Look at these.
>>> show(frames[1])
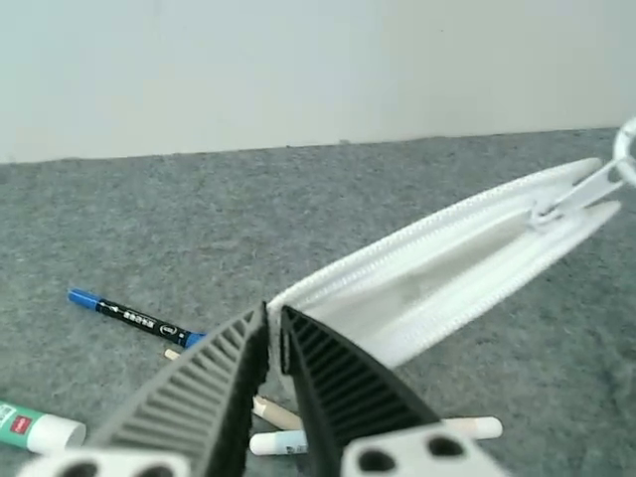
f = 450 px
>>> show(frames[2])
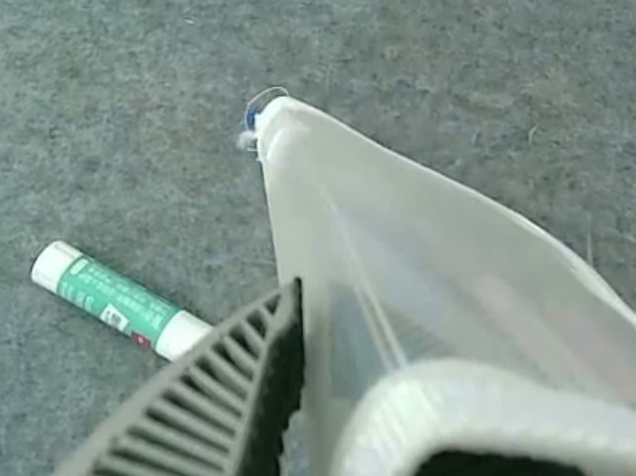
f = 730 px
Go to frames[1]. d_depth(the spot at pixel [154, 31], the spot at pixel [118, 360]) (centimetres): 11
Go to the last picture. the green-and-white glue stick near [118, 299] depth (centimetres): 32
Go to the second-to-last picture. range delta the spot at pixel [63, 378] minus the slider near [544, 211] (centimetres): 13
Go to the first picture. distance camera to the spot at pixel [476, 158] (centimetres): 54
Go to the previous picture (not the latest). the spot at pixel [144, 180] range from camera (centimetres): 45
